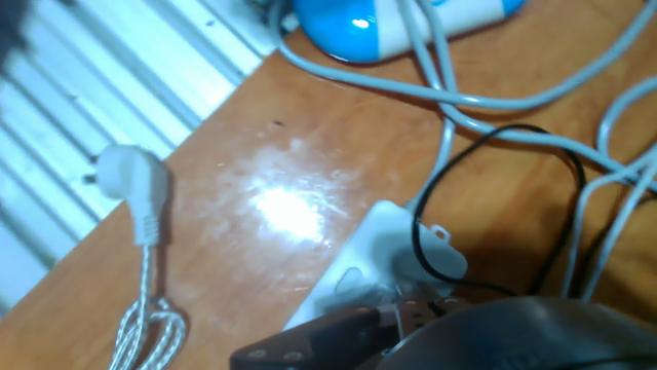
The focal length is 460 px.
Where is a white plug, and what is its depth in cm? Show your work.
Location: (130, 178)
Edge pixels: (106, 148), (158, 216)
Apparent span = √((158 - 106)² + (216 - 148)²) = 86 px
Actual span ≈ 5.4 cm
Depth = focal length · actual span / apparent span = 460 · 5.4 / 86 = 28.9 cm
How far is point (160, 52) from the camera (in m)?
0.334
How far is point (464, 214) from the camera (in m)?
0.323
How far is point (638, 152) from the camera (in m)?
0.329
